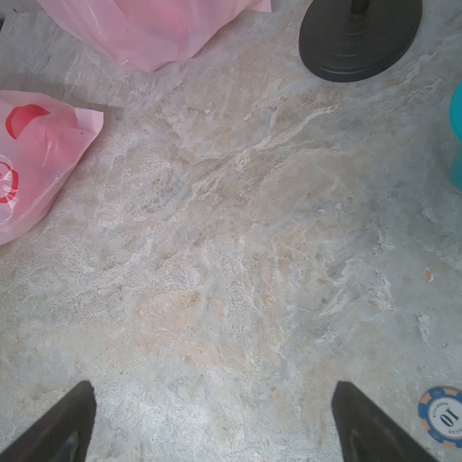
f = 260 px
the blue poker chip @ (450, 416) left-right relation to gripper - Right
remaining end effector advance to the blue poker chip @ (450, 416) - 66 mm
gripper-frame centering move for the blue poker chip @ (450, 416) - Right 189 mm / down 122 mm
